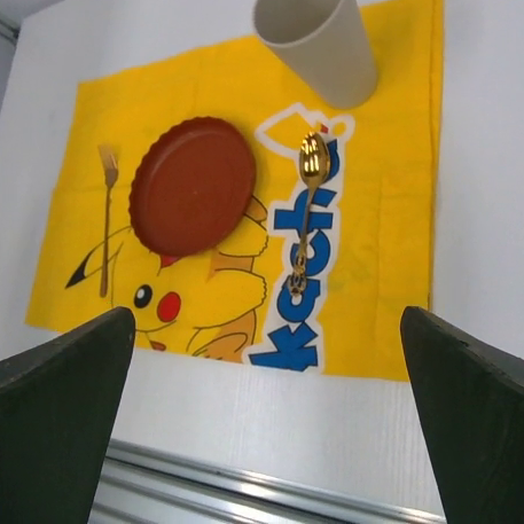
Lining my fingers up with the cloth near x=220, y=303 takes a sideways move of 5.6 centimetres to the left.
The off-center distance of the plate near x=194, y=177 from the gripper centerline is 9.5 centimetres to the left.
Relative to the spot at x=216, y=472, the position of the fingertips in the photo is higher.
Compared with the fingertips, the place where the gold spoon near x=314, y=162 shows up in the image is higher.
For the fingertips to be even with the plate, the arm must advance 33.5 centimetres.
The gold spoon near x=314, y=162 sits 32.4 centimetres from the gripper's fingertips.
